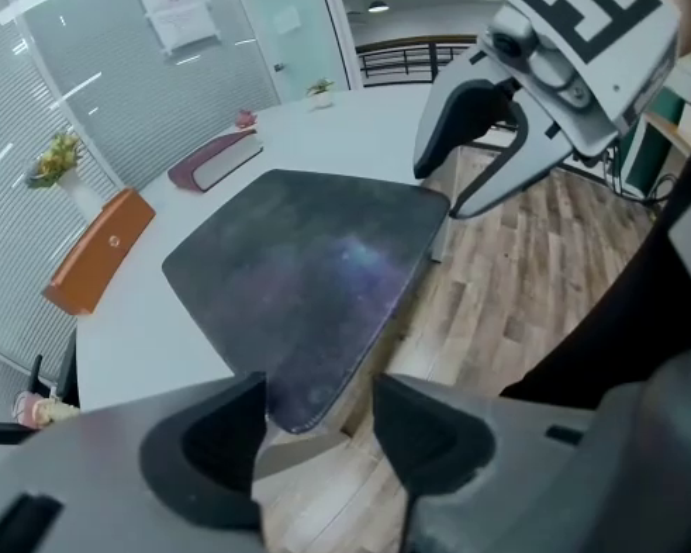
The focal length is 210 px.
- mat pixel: (311,268)
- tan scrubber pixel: tan scrubber not found
